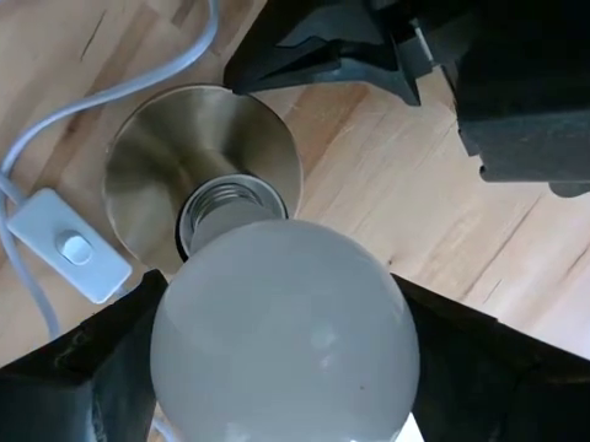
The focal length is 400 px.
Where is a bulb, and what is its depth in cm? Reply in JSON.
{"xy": [285, 345], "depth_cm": 7.0}
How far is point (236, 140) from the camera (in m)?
0.193
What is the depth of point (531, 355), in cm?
6.2
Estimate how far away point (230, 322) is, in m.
0.072
